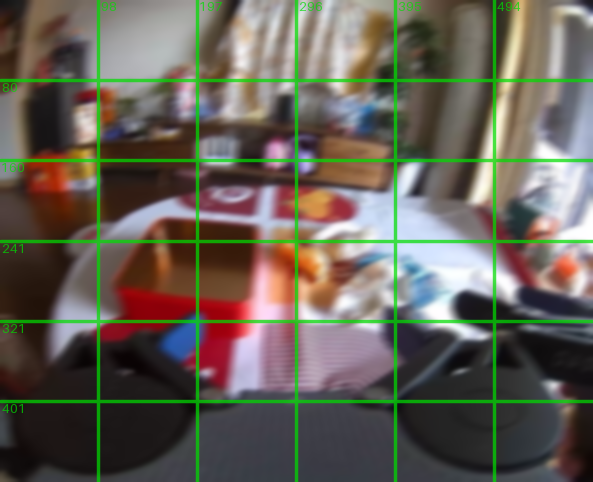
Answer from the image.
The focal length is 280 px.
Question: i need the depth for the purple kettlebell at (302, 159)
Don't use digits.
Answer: one hundred eighty-two centimetres

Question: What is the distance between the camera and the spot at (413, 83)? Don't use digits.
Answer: one hundred sixty-two centimetres

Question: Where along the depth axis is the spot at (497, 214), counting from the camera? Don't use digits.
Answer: seventy-one centimetres

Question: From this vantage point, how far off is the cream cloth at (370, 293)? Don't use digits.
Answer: forty centimetres

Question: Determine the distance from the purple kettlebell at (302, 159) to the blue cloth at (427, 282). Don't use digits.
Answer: one hundred fifty-four centimetres

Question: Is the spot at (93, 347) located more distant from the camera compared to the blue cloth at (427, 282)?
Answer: no

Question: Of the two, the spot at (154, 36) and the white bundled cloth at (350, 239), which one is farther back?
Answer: the spot at (154, 36)

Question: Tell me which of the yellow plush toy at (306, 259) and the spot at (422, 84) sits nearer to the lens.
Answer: the yellow plush toy at (306, 259)

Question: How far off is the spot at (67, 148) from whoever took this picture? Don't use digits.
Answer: one hundred fifty-one centimetres

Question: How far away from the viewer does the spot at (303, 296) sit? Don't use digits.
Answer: forty-one centimetres

